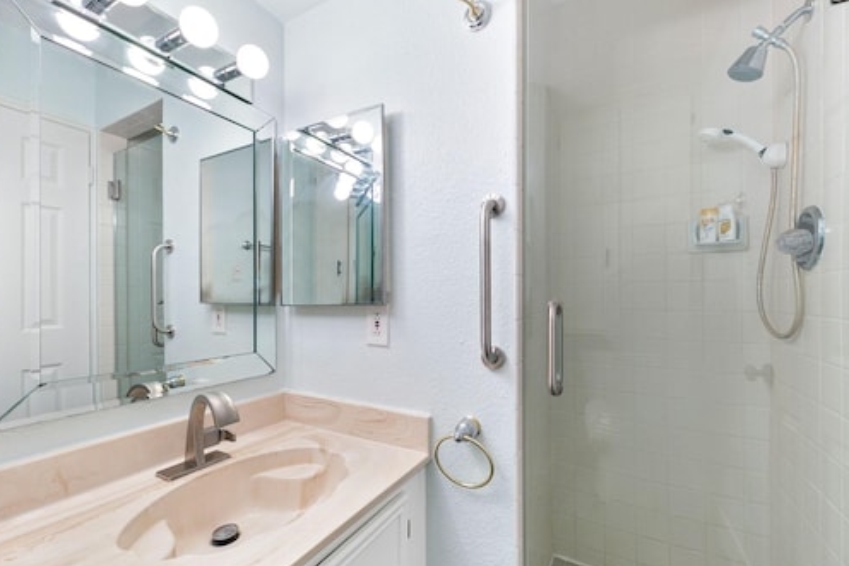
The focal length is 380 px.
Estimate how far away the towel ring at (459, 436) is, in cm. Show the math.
Opposite edges: (468, 416), (468, 490)
Physical size: about 19.8 cm
Apparent size = 490 - 416 = 74 px
Distance from the camera = focal length * physical size / apparent size = 380 * 19.8 / 74 = 101.7 cm
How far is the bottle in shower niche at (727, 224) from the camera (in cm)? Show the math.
Opposite edges: (727, 203), (728, 243)
Physical size: about 11.5 cm
Apparent size = sqrt((728 - 727)^2 + (243 - 203)^2) = 40 px
Distance from the camera = focal length * physical size / apparent size = 380 * 11.5 / 40 = 109.2 cm
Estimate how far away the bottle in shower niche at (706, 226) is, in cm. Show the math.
Opposite edges: (707, 207), (706, 245)
Physical size: about 11.2 cm
Apparent size = sqrt((707 - 706)^2 + (245 - 207)^2) = 38 px
Distance from the camera = focal length * physical size / apparent size = 380 * 11.2 / 38 = 112.0 cm
